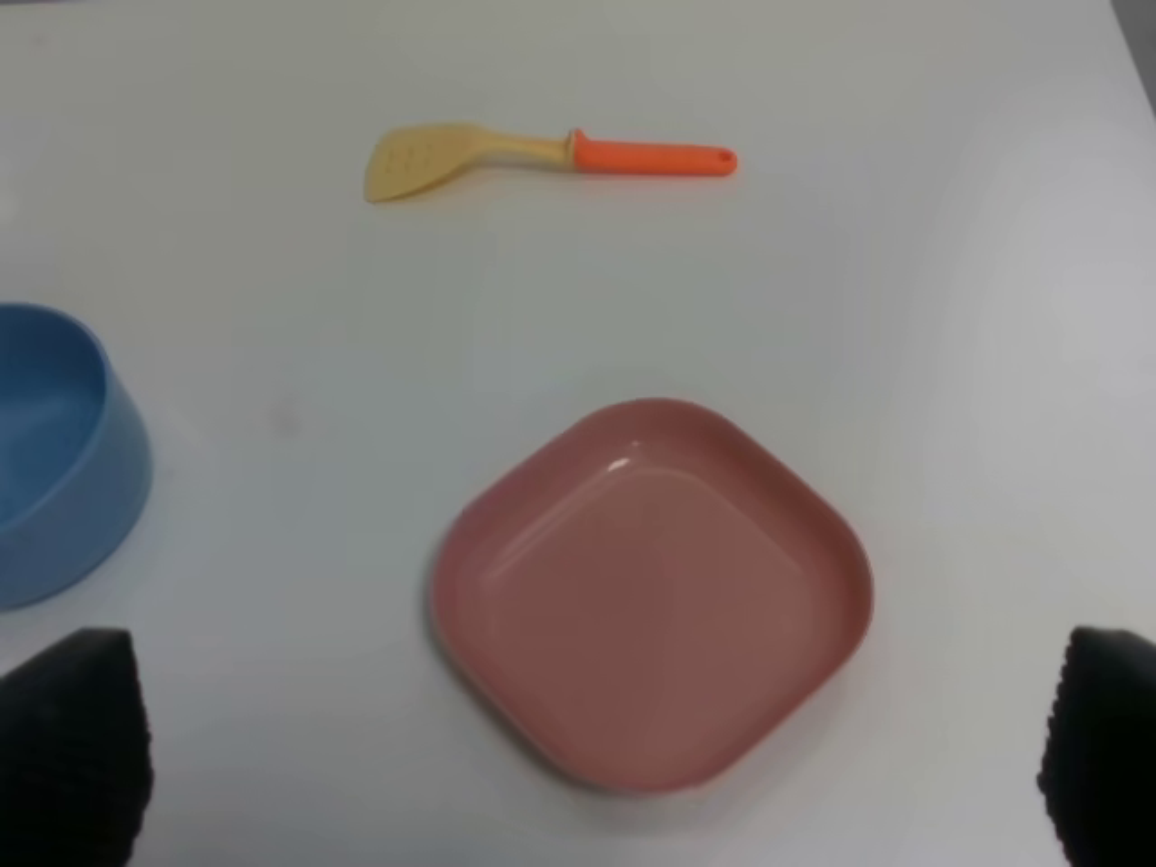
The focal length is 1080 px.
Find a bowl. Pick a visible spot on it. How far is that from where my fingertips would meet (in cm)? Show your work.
Where the fingertips would meet: at (616, 719), depth ≈ 12.0 cm
Bowl: at (74, 510), depth ≈ 39.0 cm
Ahead = object depth - fingertip depth = 39.0 - 12.0 = 27.0 cm
Right of the fingertips ≈ -18.2 cm
Down from the fingertips ≈ -0.6 cm
Total distance = √(ahead² + right² + down²) = √(27.0² + (-18.2)² + (-0.6)²) = 32.6 cm
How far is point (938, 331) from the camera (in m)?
0.461
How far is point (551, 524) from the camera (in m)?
0.415
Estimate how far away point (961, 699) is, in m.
0.370
